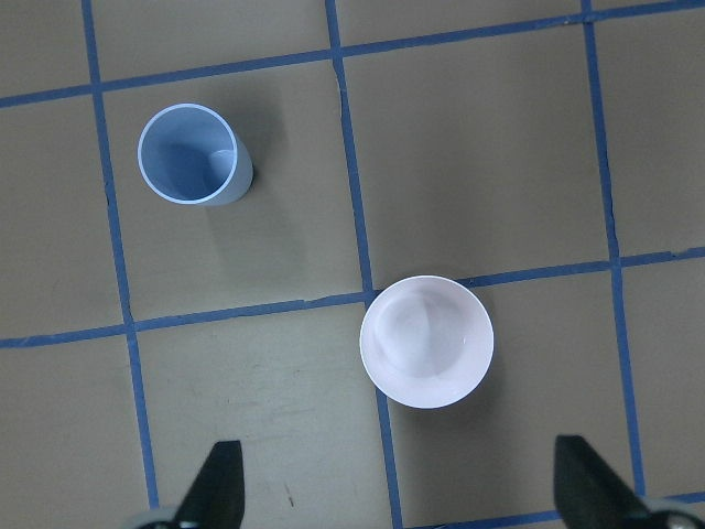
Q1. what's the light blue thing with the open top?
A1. it's a plain cup with no handle.

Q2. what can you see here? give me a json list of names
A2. ["blue cup", "white bowl", "grey surface with blue grid lines", "gripper fingers"]

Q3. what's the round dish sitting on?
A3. it's on a grey surface marked with a grid of blue lines, right over a spot where two lines cross.

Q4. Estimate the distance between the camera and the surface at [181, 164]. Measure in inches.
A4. 18.6

